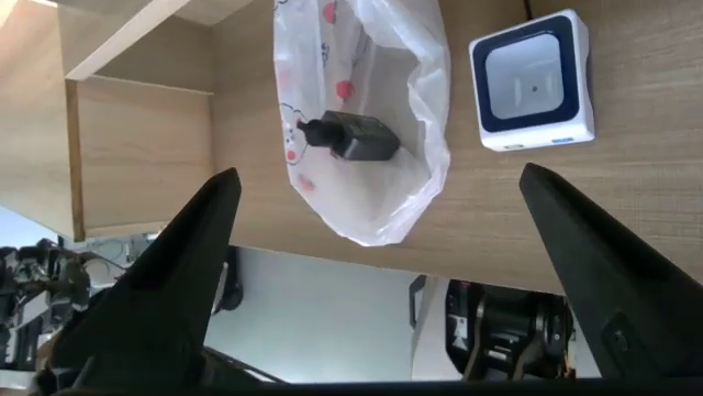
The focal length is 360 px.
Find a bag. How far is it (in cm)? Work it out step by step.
Position in the image: (379, 198)
Edges: (282, 123), (445, 123)
Span in the image = 445 - 282 = 163 px
Real span ~ 19.7 cm
Depth = focal length * real span / span in the image = 360 * 19.7 / 163 = 43.5 cm
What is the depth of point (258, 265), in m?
1.95
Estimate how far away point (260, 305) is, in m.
1.95
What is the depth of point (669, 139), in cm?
30.5
